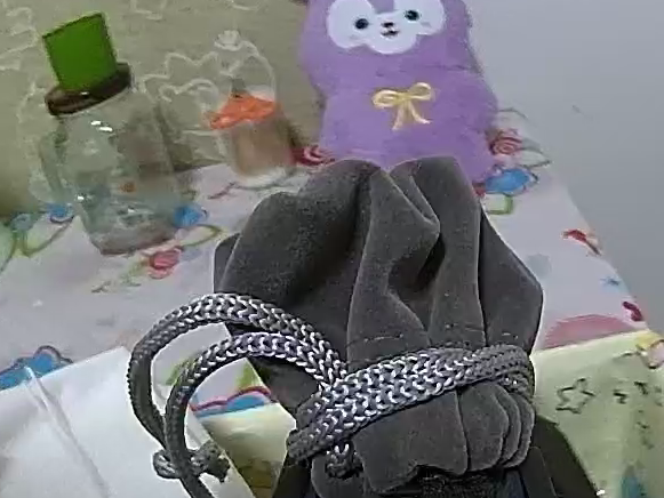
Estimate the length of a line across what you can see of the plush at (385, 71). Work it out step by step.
True size ≈ 12.4 cm
Endpoints: (317, 87), (472, 53)
Size in the image = sqrt((472 - 317)^2 + (87 - 53)^2) = 159 px
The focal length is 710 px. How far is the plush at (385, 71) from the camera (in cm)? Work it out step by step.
Depth = focal length * true size / size in the image = 710 * 12.4 / 159 = 55.4 cm
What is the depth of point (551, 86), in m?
0.659
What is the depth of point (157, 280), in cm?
50.2
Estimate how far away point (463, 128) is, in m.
0.520
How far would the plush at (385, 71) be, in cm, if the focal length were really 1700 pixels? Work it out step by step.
Depth = focal length * true size / size in the image = 1700 * 12.4 / 159 = 132.6 cm
